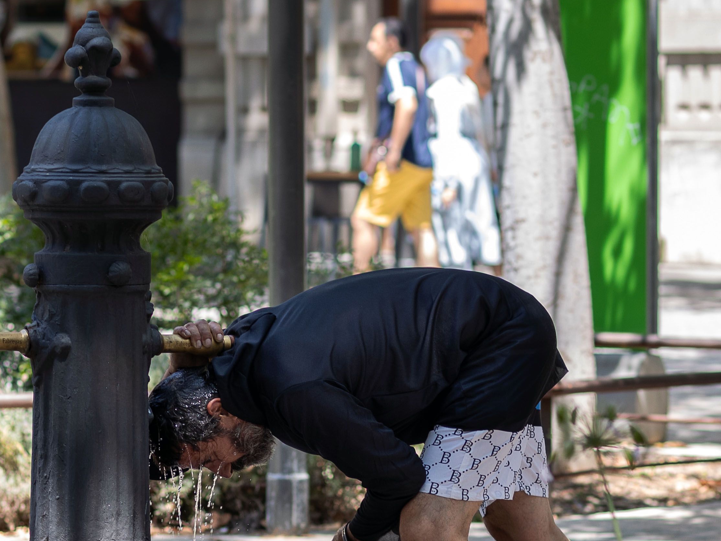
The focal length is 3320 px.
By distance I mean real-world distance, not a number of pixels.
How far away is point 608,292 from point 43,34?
2428cm

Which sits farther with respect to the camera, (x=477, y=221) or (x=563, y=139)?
(x=477, y=221)

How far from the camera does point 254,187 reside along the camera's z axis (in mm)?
37285

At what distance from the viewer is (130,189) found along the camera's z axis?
294 inches

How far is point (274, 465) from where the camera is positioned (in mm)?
13121

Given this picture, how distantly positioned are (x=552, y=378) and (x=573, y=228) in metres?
7.74

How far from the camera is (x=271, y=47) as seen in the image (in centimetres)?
1277

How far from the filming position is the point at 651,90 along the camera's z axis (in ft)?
57.5

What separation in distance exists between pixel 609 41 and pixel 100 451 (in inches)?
410

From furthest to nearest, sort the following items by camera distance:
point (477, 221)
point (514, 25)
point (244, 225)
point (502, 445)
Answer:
point (244, 225) → point (477, 221) → point (514, 25) → point (502, 445)

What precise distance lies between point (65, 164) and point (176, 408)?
61 centimetres

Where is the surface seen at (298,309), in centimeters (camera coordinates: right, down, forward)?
(-14, 9, 745)

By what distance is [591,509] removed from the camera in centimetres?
1438

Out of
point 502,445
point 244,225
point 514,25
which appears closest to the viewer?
point 502,445

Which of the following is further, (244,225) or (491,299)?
(244,225)

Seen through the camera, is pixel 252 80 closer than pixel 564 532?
No

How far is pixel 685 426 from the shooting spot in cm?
1821

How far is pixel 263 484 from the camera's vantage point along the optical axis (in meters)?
13.8

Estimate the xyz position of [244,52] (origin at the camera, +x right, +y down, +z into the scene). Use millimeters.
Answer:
(-1314, -2476, 37709)

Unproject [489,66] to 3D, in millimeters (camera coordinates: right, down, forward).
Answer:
(703, -1115, 18212)

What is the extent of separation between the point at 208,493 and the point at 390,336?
6169 mm

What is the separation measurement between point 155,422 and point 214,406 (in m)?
0.33

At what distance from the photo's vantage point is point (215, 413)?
7.41 metres
